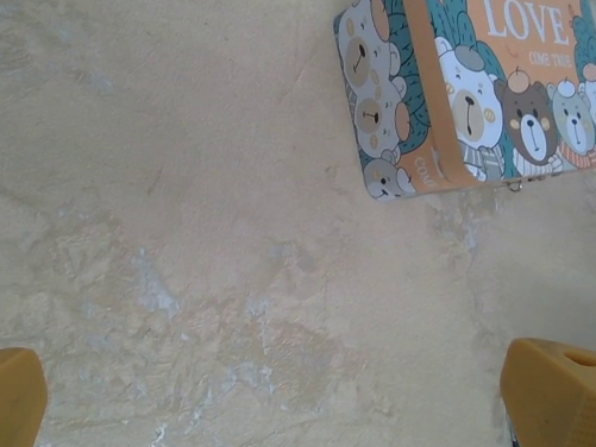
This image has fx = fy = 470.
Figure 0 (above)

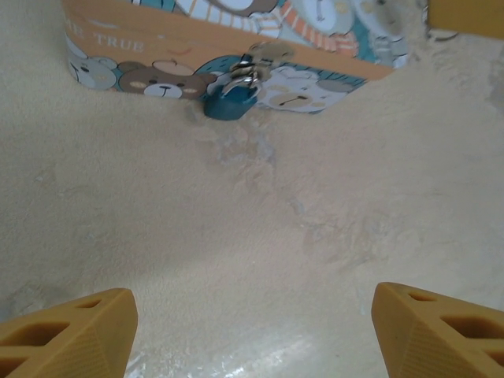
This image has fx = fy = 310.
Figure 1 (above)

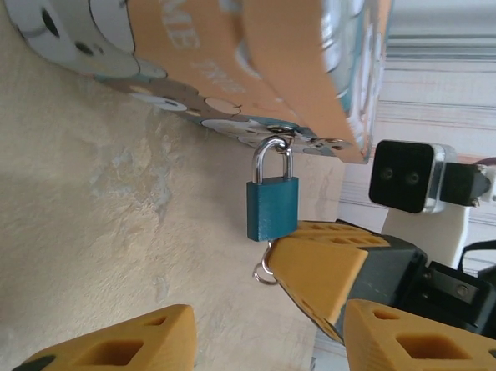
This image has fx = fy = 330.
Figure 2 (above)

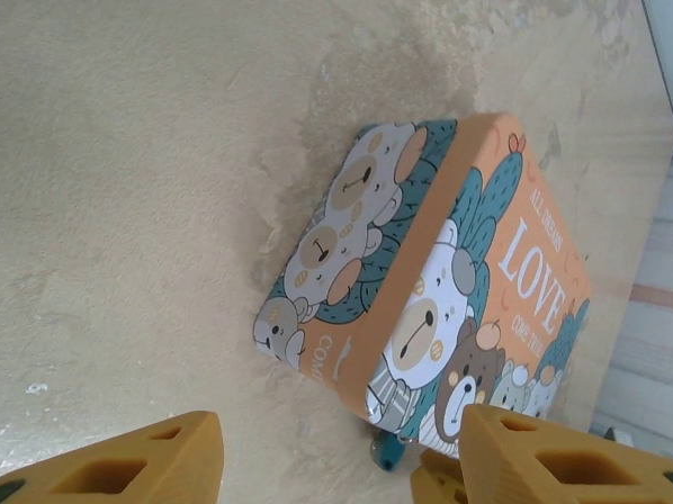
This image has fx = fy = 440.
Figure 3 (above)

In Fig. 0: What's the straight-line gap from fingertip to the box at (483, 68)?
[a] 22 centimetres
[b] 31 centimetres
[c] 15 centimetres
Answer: [a]
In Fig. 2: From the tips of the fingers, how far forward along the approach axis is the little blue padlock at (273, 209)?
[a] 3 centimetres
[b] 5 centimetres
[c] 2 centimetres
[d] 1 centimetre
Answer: [b]
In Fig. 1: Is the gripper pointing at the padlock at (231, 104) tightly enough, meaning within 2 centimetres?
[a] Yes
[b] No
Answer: [b]
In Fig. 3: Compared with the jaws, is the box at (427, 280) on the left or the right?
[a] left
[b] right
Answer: [b]
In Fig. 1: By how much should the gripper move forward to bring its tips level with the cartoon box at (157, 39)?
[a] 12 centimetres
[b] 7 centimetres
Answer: [b]
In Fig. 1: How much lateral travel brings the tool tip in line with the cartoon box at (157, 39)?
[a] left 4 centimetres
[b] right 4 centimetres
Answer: [a]
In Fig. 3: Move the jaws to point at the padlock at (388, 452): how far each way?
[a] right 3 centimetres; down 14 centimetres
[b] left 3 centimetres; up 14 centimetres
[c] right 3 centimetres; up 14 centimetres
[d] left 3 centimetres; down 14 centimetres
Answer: [a]
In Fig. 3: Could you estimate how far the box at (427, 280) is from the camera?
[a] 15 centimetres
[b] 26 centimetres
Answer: [a]
